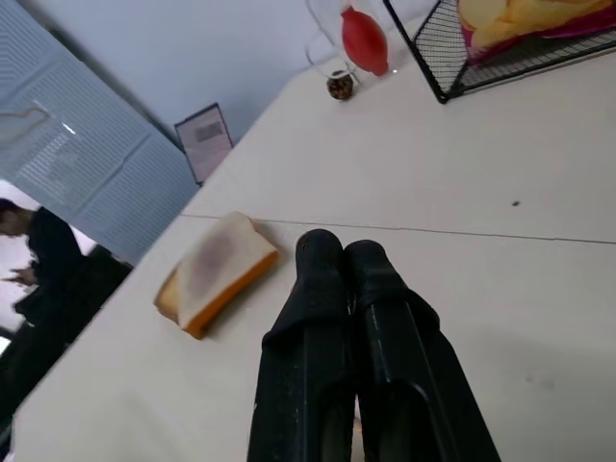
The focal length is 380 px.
At what distance from the camera does the surface at (368,250) appear?
Approximately 3.5 inches.

Do you think the surface at (365,313) or the surface at (417,95) is closer to the camera?
The surface at (365,313) is closer to the camera.

Is the surface at (371,305) further away from the camera than the surface at (330,243)? Write 1 for yes and 0 for no.
0

Is the surface at (424,309) in excess of 1 inch from the lens? Write 1 for yes and 0 for no.
1

What's the distance to the surface at (451,354) from the camera position?
Somewhere near 2.5 inches.

If I drew a straight line from the surface at (368,250) to the surface at (424,309), how long would it be?
Close to 0.9 inches.

